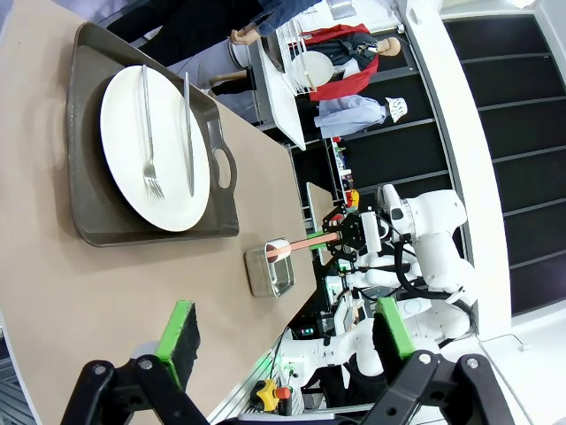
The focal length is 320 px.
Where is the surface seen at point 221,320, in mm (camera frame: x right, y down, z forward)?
(-107, 181, 542)

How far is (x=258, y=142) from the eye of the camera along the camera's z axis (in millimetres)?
955

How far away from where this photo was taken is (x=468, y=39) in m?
3.761

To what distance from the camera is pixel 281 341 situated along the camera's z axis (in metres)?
1.161

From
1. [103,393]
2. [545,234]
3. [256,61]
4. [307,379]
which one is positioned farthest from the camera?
[545,234]

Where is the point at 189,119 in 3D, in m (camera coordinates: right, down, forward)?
(-0.159, -0.170, 0.522)

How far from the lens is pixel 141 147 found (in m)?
0.406

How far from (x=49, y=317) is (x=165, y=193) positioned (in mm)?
253

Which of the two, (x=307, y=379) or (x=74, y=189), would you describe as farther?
(x=307, y=379)

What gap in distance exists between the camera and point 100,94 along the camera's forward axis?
1.144 ft

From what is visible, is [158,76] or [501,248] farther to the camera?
[501,248]

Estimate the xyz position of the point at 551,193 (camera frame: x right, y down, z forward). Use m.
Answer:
(3.820, -0.343, 3.402)

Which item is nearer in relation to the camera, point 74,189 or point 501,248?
point 74,189

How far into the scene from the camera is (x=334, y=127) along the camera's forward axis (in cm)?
319.0

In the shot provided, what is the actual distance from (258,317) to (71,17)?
2.187ft

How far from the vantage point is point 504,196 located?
3.666m

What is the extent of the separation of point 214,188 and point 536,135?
15.918 feet

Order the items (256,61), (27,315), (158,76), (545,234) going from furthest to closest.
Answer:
(545,234) → (256,61) → (158,76) → (27,315)

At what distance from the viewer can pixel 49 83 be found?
0.270 m

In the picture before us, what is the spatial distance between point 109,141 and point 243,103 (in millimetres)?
3424

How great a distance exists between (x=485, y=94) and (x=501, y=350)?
3.475 m

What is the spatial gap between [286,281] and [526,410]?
281.3cm

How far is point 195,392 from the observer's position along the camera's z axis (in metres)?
0.418
